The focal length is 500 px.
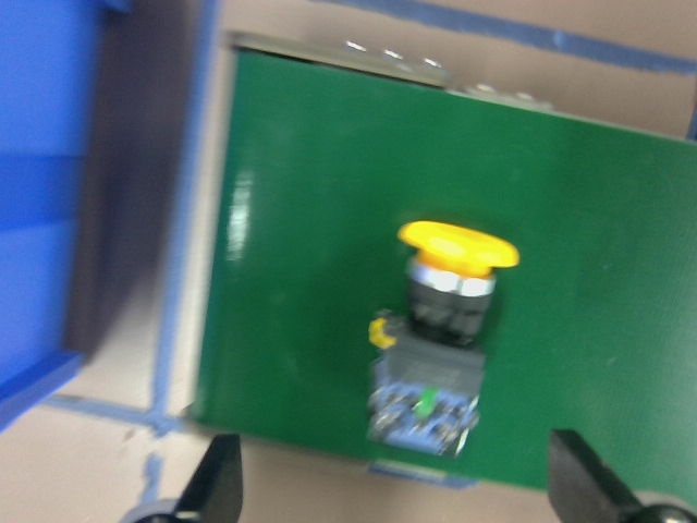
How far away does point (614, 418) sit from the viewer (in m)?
0.21

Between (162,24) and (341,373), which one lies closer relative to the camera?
(341,373)

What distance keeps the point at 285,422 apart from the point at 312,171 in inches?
4.03

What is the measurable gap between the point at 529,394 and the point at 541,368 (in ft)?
0.04

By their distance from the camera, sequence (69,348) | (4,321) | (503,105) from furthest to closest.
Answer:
1. (69,348)
2. (4,321)
3. (503,105)

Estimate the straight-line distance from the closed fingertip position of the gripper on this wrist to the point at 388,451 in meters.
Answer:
0.05

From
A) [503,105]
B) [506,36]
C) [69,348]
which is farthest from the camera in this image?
[69,348]

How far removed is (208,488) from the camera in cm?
11.6

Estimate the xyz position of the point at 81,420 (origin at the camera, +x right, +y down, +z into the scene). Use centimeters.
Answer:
(-15.6, 9.0, 29.0)

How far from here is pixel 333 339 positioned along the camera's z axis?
203 millimetres

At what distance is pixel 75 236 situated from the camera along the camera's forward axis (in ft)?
0.86

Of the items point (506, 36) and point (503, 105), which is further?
point (506, 36)

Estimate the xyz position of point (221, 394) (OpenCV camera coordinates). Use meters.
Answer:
(-0.053, 0.054, 0.207)

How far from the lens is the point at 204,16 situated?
24.7 cm

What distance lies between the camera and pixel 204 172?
262mm

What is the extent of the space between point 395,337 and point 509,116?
93 mm

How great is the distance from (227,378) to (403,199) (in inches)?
3.98

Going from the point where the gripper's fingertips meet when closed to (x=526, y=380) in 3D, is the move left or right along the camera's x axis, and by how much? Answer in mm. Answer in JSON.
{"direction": "right", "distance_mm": 59}

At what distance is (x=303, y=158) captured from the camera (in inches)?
7.48

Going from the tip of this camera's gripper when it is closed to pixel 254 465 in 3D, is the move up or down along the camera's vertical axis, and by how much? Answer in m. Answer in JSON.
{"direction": "down", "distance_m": 0.060}

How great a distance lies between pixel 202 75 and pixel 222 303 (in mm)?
124

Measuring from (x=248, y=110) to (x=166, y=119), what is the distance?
0.09m

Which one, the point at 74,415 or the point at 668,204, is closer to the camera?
the point at 668,204

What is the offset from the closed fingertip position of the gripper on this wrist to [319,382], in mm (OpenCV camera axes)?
(-25, -9, 46)

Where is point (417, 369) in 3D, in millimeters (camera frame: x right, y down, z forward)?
(26, 41, 197)

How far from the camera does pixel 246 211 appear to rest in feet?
0.64

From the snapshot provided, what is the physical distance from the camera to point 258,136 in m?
0.19
